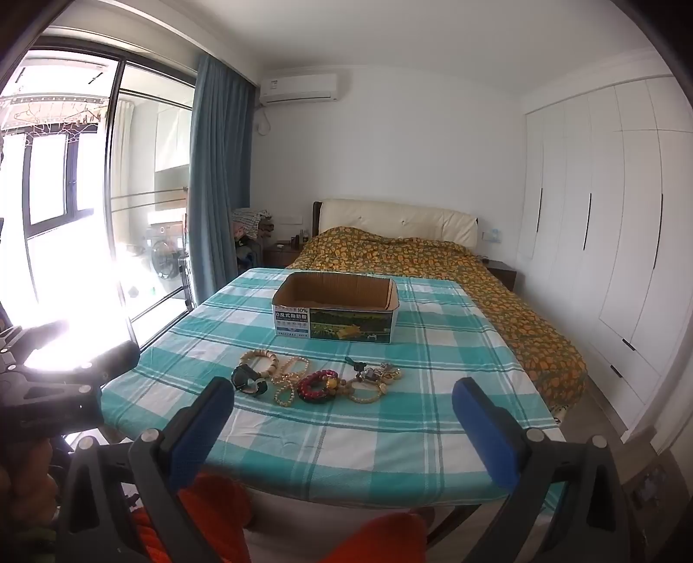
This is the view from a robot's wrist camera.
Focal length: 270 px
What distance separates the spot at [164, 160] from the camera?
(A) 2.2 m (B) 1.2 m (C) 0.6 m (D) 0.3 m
A
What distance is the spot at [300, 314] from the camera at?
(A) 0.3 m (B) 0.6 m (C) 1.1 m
B
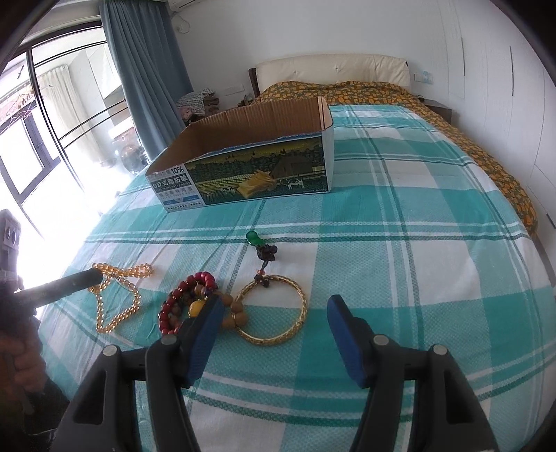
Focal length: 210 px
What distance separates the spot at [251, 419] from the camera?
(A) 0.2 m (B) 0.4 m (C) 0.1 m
C
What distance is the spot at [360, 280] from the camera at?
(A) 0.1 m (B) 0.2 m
B
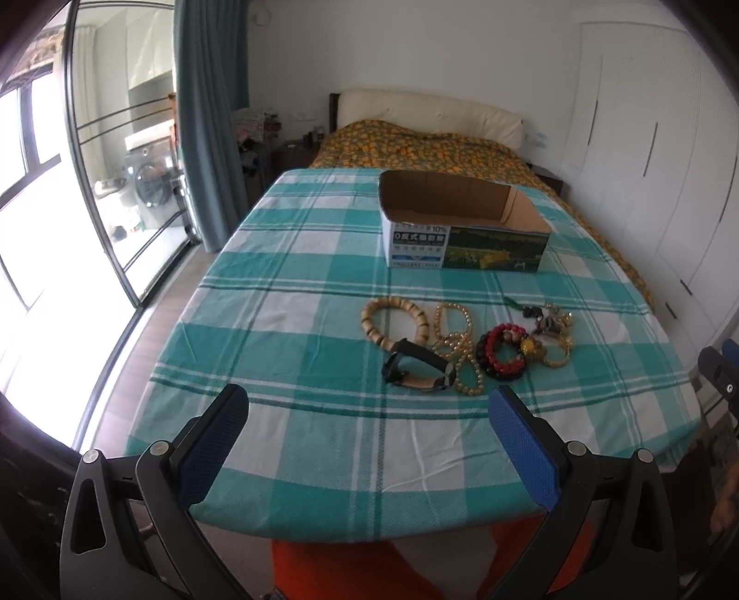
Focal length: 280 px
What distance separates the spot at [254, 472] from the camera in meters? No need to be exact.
0.2 m
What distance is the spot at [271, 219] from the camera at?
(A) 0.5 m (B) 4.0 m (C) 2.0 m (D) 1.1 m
A
